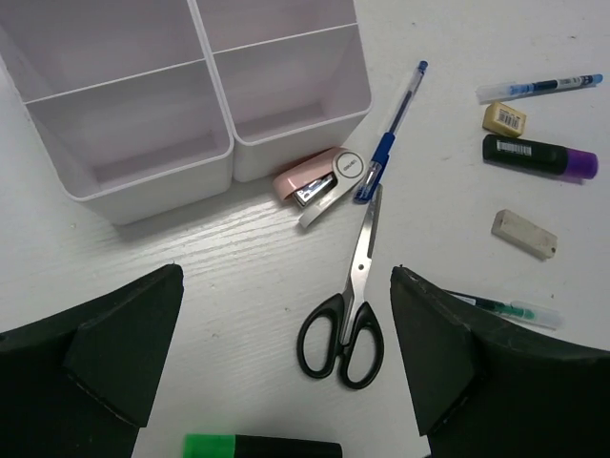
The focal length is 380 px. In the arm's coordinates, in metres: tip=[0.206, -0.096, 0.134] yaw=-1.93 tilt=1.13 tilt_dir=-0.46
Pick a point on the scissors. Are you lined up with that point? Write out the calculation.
Scissors: at (361, 252)
Where the gripper would land if lowered straight down: (254, 296)
Error right in the image ~ 0.082 m
Error up in the image ~ 0.035 m
Image right, in the arm's axes = (cos(yaw), sin(yaw)) = (cos(-1.93), sin(-1.93)) = (-0.352, -0.936)
Image up, in the arm's axes = (-sin(yaw), cos(yaw)) = (0.936, -0.352)
Move = error right * image right + error up * image up = 0.082 * (-0.352, -0.936) + 0.035 * (0.936, -0.352) = (0.004, -0.089) m
Target = tip + move = (0.206, -0.096) + (0.004, -0.089) = (0.210, -0.185) m
Length of the move = sqrt(0.004**2 + (-0.089)**2) = 0.089 m
Lined up (within 0.02 m)? 0.089 >= 0.02, so no
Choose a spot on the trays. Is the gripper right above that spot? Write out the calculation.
Trays: at (296, 143)
Where the gripper would land if lowered straight down: (254, 296)
Error right in the image ~ 0.018 m
Error up in the image ~ 0.093 m
Image right, in the arm's axes = (cos(yaw), sin(yaw)) = (cos(-1.93), sin(-1.93)) = (-0.352, -0.936)
Image up, in the arm's axes = (-sin(yaw), cos(yaw)) = (0.936, -0.352)
Move = error right * image right + error up * image up = 0.018 * (-0.352, -0.936) + 0.093 * (0.936, -0.352) = (0.081, -0.050) m
Target = tip + move = (0.206, -0.096) + (0.081, -0.050) = (0.287, -0.146) m
Length of the move = sqrt(0.081**2 + (-0.050)**2) = 0.095 m
Lined up (within 0.02 m)? 0.095 >= 0.02, so no
